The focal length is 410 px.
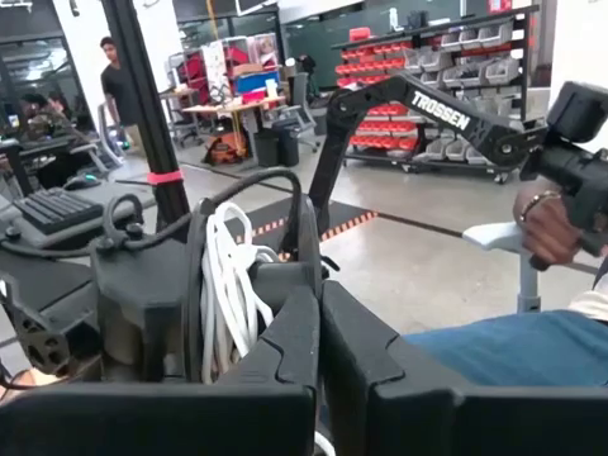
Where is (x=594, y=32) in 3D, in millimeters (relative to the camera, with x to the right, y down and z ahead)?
(1592, -1073, 2329)

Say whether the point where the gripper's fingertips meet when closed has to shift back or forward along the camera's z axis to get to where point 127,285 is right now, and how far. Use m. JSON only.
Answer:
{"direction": "forward", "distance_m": 0.118}

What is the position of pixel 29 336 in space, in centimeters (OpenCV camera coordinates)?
(-19.7, 7.8, 28.1)

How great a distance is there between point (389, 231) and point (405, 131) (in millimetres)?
1334

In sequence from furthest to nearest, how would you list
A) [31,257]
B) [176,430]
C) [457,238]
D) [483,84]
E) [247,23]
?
[247,23] > [483,84] > [457,238] > [31,257] > [176,430]

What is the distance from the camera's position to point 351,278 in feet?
7.594

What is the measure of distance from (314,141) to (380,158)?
5.124ft

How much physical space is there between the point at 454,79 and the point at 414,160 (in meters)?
0.712

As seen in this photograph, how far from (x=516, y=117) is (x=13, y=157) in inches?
146.61

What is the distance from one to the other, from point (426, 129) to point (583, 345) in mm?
3187

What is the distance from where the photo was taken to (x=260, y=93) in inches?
193.83

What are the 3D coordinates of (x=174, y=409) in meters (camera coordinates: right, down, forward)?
(-0.011, 0.015, 0.033)

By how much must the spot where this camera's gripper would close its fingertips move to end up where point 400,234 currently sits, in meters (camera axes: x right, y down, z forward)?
(0.626, 0.027, 2.617)

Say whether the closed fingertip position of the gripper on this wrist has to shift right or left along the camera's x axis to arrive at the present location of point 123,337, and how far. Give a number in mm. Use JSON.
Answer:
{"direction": "left", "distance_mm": 113}

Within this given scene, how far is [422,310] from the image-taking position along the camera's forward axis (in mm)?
1949

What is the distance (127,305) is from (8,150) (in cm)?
338.3

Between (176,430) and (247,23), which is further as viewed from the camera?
(247,23)

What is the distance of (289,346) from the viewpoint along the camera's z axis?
68 millimetres

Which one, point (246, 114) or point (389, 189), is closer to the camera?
point (389, 189)

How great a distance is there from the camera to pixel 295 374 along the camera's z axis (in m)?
0.060

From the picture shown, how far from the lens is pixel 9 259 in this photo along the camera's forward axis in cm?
31.6

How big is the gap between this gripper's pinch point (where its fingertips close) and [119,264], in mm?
176

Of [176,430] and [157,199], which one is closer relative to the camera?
[176,430]

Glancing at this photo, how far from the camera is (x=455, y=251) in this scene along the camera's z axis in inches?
94.48

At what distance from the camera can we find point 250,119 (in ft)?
16.047

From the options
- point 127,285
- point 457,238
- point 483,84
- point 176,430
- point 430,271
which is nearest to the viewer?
point 176,430

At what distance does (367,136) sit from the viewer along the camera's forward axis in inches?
160.37
